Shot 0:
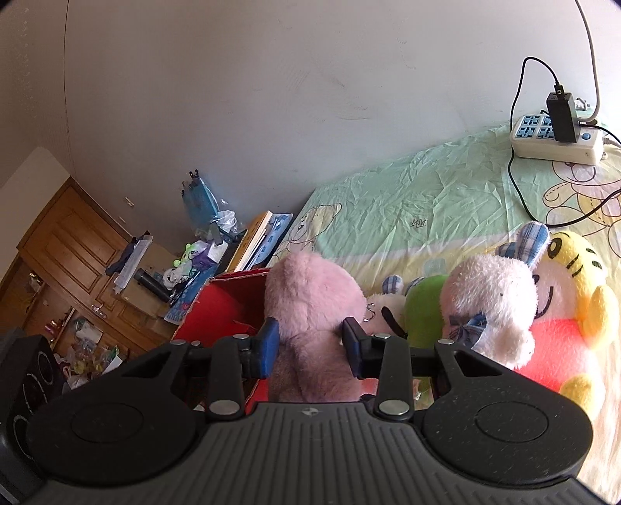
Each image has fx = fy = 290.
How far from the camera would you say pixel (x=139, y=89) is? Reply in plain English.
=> Somewhere near 0.773 metres.
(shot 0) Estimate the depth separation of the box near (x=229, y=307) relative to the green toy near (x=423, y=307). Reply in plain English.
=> The gap is 0.279 metres.
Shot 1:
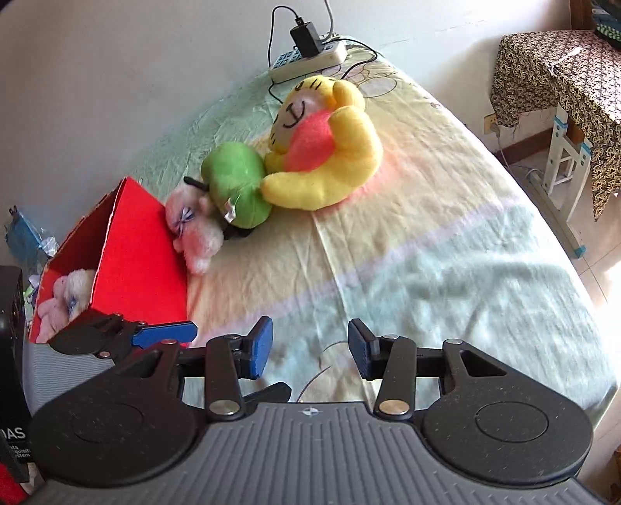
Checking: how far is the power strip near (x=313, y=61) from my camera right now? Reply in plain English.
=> I'd estimate 0.469 metres.
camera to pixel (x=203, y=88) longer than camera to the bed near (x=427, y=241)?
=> Yes.
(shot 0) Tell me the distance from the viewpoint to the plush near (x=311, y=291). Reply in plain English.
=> It's 0.137 metres away.
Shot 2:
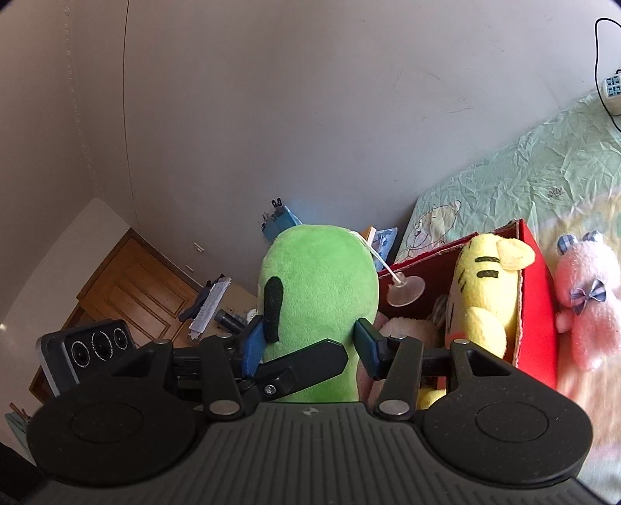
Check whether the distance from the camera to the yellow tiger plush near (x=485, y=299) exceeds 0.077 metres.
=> Yes.
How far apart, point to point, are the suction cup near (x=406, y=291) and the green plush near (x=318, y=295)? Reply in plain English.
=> 0.237 metres or so.
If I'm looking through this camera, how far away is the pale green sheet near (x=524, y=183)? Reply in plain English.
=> The depth is 0.403 metres.
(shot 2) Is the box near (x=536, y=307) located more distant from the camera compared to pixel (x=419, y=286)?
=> No.
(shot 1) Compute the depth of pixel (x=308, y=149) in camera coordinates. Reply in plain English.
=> I'd say 0.263 metres.
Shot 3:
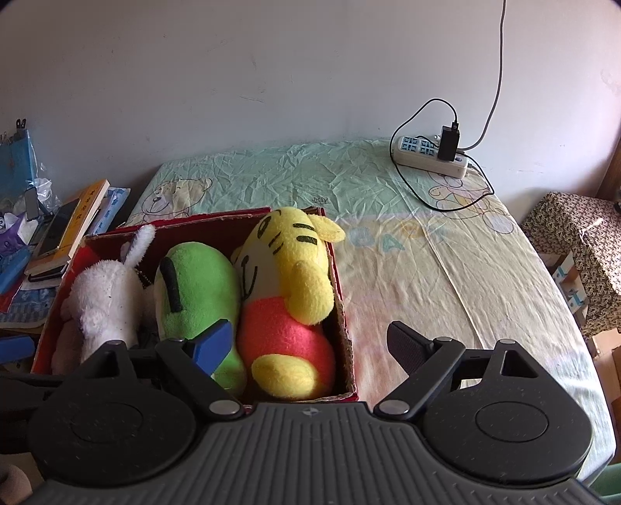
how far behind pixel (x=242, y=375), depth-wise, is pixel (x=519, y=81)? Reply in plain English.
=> Pixel (x=519, y=81) sits 0.346 metres further back.
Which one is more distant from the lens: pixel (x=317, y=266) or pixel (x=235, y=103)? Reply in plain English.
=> Looks like pixel (x=235, y=103).
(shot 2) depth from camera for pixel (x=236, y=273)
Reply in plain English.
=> Somewhere near 1.846 metres.
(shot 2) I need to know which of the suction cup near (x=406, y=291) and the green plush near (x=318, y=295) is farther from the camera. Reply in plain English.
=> The suction cup lies farther out.
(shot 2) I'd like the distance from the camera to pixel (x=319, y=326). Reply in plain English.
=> 0.134 metres from the camera.
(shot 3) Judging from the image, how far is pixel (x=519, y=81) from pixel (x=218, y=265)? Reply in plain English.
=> Somewhere around 0.858 metres.
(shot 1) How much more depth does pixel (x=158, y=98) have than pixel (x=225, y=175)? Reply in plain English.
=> 0.286 metres behind.
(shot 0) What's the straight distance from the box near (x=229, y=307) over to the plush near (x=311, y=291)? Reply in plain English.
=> My estimate is 0.428 metres.
